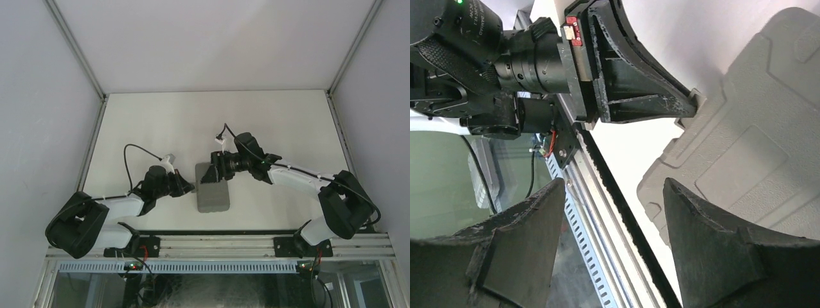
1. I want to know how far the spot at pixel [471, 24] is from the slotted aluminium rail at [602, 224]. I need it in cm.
29.5 centimetres
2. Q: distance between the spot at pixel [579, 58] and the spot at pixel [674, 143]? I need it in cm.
10.3 centimetres
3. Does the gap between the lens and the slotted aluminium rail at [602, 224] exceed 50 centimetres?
no
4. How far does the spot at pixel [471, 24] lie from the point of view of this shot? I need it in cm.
17.1 centimetres
